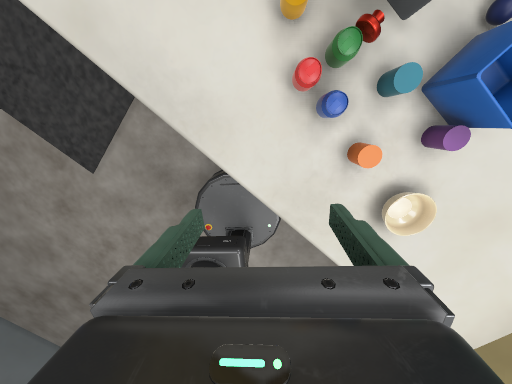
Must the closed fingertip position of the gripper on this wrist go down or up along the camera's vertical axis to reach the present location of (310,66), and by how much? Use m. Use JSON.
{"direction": "up", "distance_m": 0.257}

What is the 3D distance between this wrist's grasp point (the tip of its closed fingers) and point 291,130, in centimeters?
35.0

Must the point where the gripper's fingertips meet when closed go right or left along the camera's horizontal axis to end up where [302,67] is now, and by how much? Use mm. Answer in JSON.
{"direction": "right", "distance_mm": 80}

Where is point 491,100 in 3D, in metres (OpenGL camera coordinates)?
(0.395, 0.154, -0.308)

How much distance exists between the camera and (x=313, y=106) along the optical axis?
433mm

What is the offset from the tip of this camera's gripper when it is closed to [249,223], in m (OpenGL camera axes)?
(-0.049, -0.181, -1.018)

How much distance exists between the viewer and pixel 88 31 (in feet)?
1.341

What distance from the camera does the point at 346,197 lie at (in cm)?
50.6

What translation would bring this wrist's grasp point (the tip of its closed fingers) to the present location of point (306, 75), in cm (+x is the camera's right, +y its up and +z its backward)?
(8.9, 24.5, -18.9)

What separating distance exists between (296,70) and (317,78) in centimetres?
4.4

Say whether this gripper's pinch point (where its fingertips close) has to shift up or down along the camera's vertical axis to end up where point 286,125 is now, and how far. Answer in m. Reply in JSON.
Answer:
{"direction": "up", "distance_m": 0.185}

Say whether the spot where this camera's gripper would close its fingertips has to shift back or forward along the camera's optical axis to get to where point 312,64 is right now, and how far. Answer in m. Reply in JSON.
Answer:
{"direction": "forward", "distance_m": 0.181}

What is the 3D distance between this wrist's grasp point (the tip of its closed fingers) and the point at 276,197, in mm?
360

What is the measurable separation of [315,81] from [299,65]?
4.2 cm

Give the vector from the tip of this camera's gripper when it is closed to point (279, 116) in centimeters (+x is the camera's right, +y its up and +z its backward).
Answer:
(4.9, 20.5, -28.3)

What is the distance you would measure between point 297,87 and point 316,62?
2.35 inches

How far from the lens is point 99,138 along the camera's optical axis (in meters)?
1.290

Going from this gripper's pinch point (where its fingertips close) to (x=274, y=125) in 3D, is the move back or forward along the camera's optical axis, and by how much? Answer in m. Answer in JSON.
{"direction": "forward", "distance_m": 0.291}

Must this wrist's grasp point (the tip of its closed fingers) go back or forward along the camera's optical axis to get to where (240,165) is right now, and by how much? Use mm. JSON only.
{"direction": "forward", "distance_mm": 331}

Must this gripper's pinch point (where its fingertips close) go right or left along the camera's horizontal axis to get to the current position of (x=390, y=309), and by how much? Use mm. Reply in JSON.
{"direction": "right", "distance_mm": 32}
